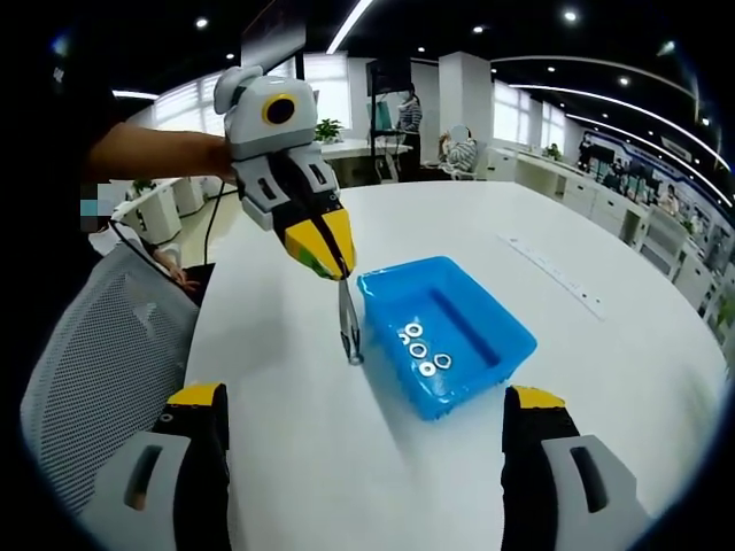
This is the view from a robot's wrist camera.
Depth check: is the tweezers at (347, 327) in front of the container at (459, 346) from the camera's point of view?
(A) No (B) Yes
(B)

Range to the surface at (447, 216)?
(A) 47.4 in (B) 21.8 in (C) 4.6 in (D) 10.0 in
(B)

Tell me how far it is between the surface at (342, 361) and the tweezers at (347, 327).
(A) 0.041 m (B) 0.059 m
(B)

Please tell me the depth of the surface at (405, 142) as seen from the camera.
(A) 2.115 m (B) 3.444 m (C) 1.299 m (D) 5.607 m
(A)

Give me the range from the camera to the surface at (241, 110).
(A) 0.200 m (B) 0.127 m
(B)

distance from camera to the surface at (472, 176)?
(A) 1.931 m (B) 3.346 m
(A)

